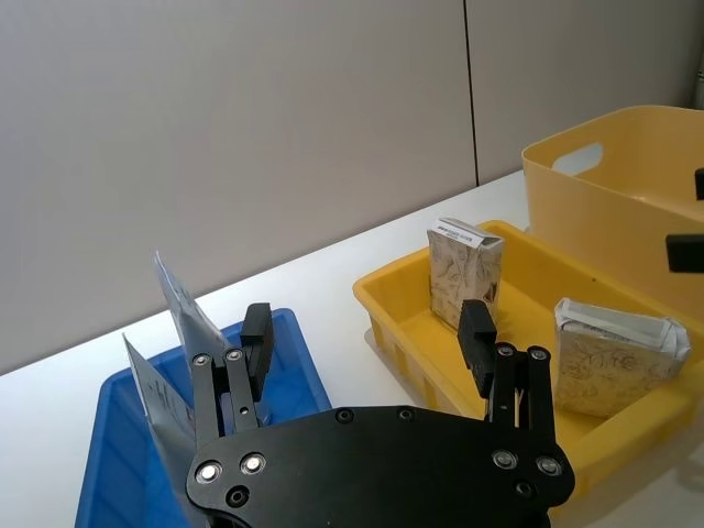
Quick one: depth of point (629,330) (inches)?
9.9 inches
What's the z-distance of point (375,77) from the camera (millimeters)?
538 millimeters
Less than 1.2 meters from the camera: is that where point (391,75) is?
Yes
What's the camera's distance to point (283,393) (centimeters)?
38.9 centimeters
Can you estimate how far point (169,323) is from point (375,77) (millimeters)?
401 millimeters
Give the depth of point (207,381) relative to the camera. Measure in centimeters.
14.5 centimeters
